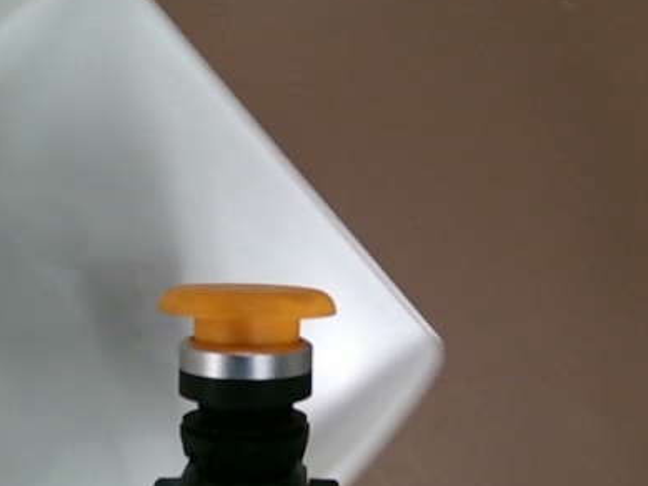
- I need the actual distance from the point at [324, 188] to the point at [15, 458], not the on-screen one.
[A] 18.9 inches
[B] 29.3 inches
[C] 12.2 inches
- [C]
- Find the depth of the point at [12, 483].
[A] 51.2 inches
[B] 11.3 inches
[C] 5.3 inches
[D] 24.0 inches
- [B]
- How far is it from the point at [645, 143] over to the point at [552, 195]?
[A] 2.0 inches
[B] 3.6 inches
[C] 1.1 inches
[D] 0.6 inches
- [B]
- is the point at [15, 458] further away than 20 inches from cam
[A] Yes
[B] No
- [B]
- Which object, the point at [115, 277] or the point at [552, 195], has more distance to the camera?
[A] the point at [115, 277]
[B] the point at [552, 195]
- [B]
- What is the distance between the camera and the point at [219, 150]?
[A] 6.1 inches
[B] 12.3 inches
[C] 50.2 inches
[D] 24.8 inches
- [B]
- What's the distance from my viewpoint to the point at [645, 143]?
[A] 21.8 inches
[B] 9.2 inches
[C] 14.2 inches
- [A]
